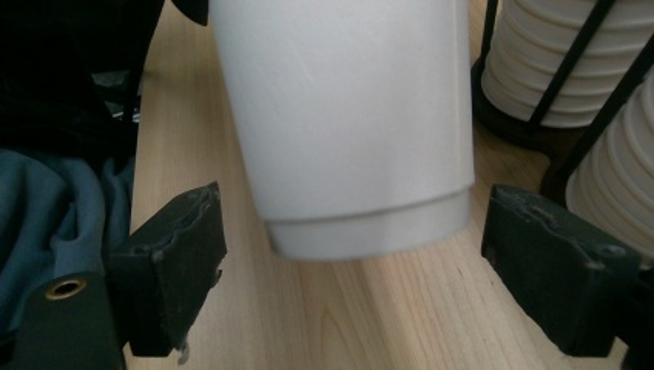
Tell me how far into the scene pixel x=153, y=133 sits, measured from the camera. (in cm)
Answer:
about 29.3 cm
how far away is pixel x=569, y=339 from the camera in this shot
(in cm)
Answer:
about 6.6 cm
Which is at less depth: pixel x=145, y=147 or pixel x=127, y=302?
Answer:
pixel x=127, y=302
